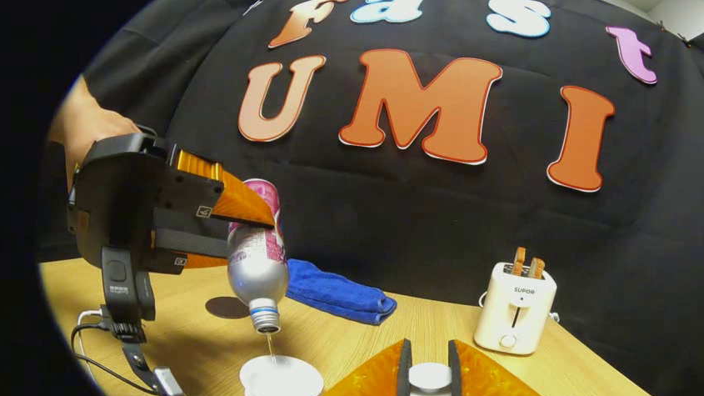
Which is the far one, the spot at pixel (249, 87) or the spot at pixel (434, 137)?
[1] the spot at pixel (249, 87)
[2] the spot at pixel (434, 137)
1
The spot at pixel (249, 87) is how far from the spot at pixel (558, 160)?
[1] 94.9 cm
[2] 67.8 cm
1
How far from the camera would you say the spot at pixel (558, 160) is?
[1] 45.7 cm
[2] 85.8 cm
1
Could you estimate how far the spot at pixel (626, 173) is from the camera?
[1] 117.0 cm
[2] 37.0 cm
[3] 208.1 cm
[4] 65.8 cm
2
